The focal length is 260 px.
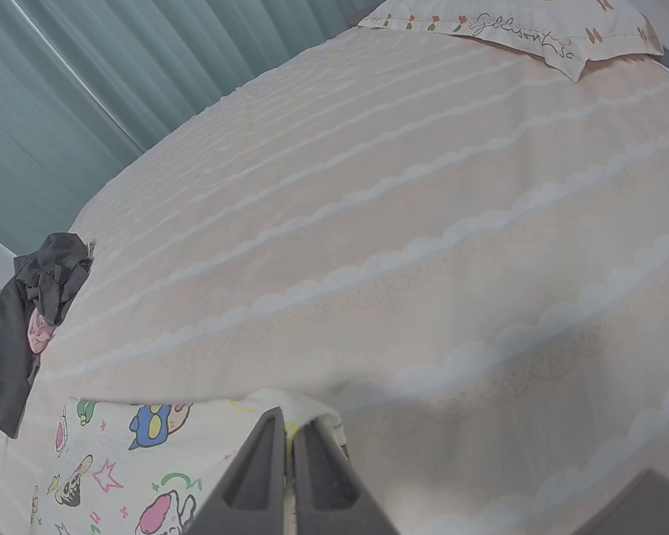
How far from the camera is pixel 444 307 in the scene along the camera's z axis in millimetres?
147

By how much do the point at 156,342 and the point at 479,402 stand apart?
25.6 centimetres

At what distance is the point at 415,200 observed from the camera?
20.0 centimetres

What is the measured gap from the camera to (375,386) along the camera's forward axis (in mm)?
134

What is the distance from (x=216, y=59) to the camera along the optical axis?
3.176ft

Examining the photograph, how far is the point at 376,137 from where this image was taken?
272 mm

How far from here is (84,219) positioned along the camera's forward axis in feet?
2.462

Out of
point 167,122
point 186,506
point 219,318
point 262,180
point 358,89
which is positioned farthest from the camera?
point 167,122

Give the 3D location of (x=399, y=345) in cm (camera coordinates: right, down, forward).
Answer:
(3.7, 4.3, 14.3)

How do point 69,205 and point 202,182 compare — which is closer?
point 202,182

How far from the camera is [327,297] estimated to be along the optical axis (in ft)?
0.576

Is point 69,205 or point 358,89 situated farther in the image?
point 69,205

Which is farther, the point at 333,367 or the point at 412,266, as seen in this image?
the point at 412,266

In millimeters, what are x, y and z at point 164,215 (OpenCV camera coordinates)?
(-280, -91, 368)

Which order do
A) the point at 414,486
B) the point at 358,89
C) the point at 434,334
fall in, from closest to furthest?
1. the point at 414,486
2. the point at 434,334
3. the point at 358,89

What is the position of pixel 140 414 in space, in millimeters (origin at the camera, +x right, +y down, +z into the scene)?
(-111, 88, 112)

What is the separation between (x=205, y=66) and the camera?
0.971 meters

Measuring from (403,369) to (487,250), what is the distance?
0.297ft

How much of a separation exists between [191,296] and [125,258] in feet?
0.787

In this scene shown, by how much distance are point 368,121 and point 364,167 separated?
9.8 centimetres

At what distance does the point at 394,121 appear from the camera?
0.914ft

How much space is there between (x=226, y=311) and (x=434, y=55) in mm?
514

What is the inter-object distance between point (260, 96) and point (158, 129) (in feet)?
3.114
